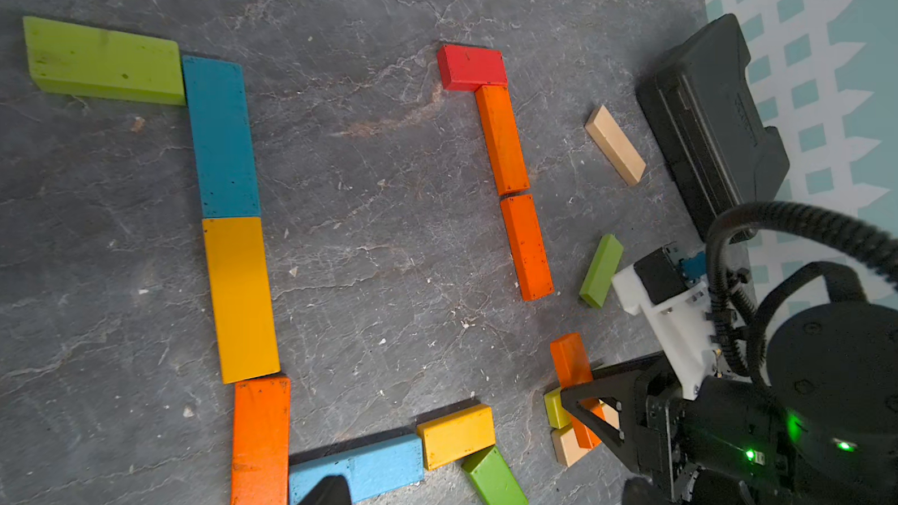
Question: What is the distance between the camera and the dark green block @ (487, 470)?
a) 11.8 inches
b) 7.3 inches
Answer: a) 11.8 inches

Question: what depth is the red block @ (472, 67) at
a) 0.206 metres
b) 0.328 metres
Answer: b) 0.328 metres

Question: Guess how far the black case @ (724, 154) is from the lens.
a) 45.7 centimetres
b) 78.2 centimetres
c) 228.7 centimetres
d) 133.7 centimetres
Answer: a) 45.7 centimetres

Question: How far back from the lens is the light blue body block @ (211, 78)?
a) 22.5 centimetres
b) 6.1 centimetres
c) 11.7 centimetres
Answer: a) 22.5 centimetres

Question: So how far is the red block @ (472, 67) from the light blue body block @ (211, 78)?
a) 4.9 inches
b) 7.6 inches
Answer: b) 7.6 inches

